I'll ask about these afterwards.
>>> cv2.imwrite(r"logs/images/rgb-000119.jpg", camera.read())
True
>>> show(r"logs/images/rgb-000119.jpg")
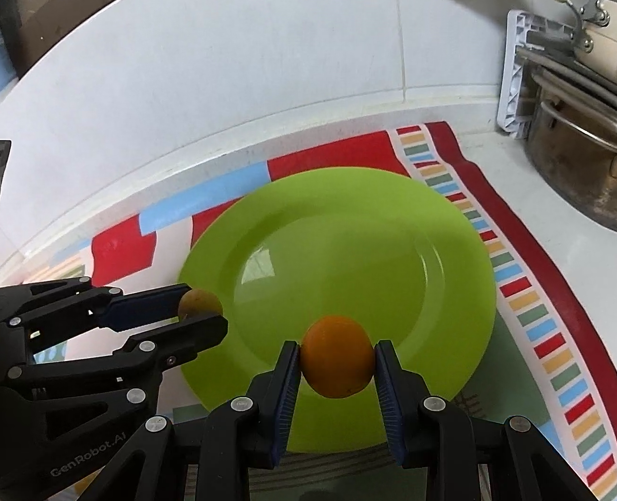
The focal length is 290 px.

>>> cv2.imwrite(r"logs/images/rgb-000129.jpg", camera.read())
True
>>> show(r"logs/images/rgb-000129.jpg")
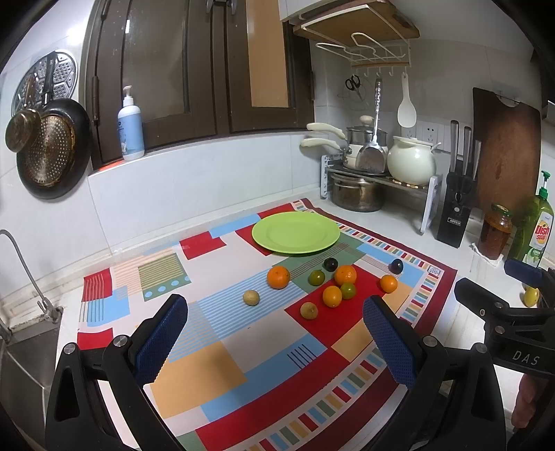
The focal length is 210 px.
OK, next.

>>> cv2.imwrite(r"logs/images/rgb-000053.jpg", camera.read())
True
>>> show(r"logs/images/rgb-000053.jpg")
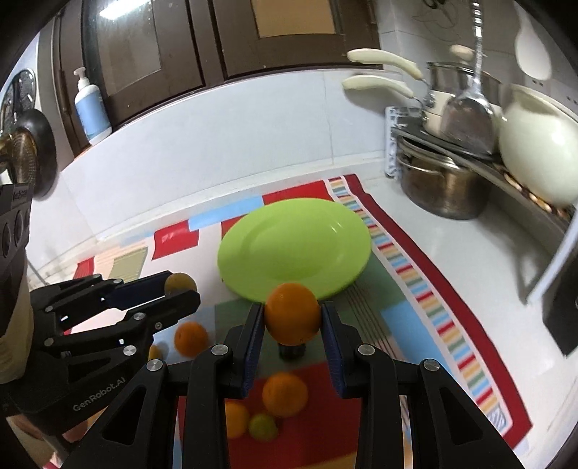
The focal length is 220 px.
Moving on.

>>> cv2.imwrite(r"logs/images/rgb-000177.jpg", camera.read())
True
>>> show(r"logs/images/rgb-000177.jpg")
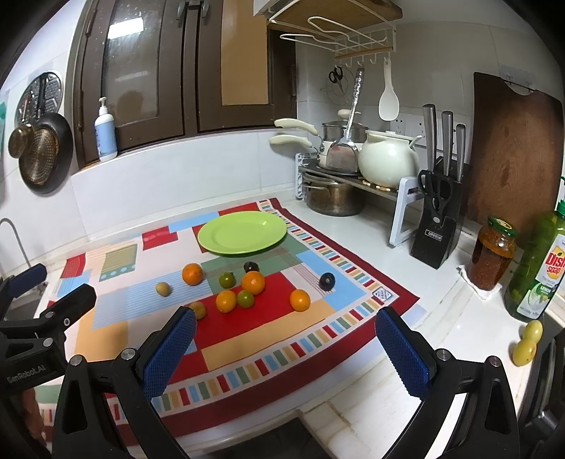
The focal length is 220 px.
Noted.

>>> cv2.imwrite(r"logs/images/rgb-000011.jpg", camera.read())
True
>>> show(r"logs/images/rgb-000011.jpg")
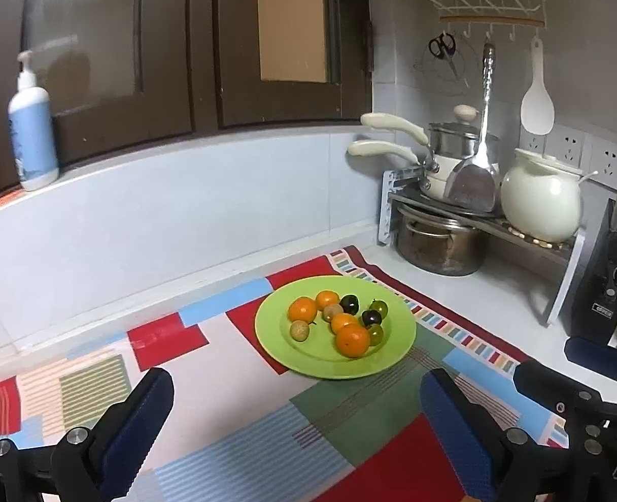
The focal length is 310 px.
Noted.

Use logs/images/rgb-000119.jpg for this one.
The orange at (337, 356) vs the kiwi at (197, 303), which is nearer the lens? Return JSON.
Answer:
{"answer": "orange"}
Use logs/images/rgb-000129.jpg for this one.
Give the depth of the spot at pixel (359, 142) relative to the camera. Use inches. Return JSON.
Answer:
{"answer_in": 23.5}
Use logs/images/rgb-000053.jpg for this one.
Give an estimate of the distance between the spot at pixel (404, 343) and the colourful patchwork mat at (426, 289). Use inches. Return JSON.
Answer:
{"answer_in": 3.2}
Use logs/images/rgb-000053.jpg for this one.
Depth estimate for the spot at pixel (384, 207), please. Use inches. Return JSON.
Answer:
{"answer_in": 14.6}
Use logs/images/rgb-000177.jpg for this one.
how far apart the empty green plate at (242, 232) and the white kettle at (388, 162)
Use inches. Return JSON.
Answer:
{"answer_in": 15.1}
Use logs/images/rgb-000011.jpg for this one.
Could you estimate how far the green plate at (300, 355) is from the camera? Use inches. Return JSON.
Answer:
{"answer_in": 14.1}
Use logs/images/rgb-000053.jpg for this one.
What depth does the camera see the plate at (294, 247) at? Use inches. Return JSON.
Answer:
{"answer_in": 12.6}
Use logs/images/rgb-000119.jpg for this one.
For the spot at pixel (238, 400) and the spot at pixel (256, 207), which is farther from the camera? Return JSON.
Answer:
{"answer": "spot at pixel (256, 207)"}
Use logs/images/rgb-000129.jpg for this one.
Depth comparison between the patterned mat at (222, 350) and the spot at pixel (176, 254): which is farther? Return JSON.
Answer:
{"answer": "spot at pixel (176, 254)"}
